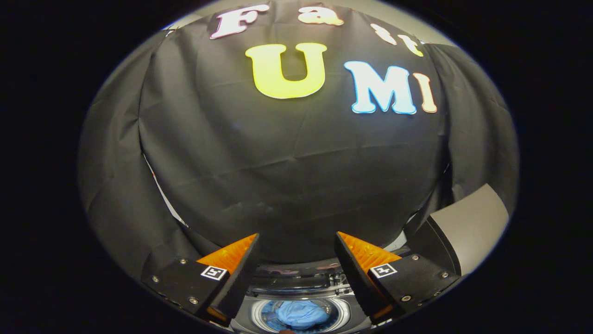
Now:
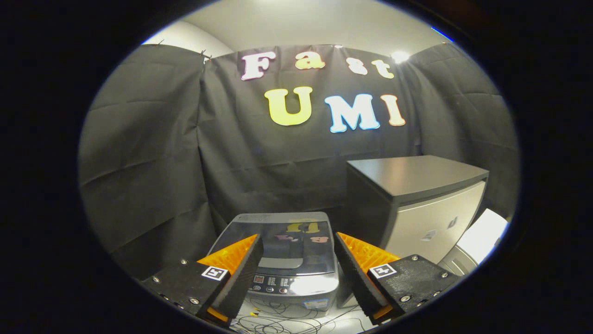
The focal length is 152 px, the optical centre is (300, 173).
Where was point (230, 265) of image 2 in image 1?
on the gripper
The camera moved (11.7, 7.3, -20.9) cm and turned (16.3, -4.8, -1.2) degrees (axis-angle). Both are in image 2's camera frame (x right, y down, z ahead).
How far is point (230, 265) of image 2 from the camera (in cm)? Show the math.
Match in image 1: it moves with the camera, so can't triangulate
Estimated depth ≈ 8.1 cm
